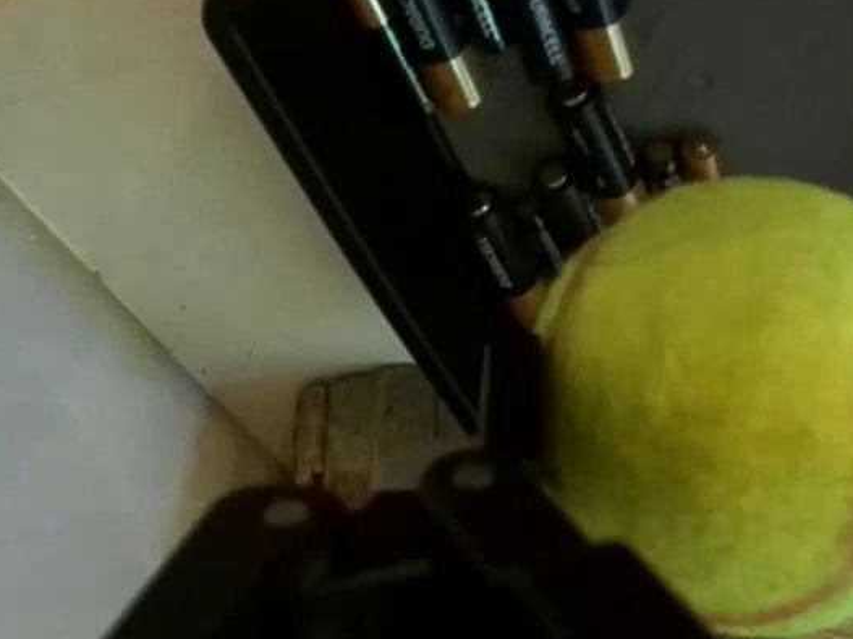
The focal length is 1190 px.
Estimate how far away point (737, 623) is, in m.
0.15
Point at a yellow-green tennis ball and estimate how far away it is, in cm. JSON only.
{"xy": [755, 332], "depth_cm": 14.4}
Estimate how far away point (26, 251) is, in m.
0.33
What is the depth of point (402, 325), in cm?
28.3
